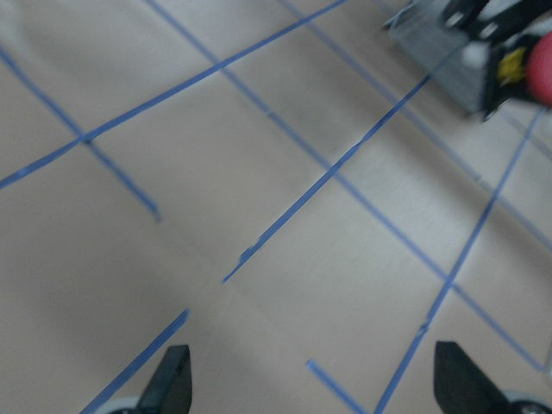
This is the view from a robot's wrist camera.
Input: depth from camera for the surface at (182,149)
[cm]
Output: 48.3
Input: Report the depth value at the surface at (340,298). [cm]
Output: 47.7
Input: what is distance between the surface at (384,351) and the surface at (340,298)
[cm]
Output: 7.9
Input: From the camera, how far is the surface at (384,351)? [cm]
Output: 47.1
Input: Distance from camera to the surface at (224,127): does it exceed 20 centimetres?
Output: yes
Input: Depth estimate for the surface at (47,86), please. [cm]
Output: 45.9
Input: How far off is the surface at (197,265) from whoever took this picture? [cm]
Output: 44.0
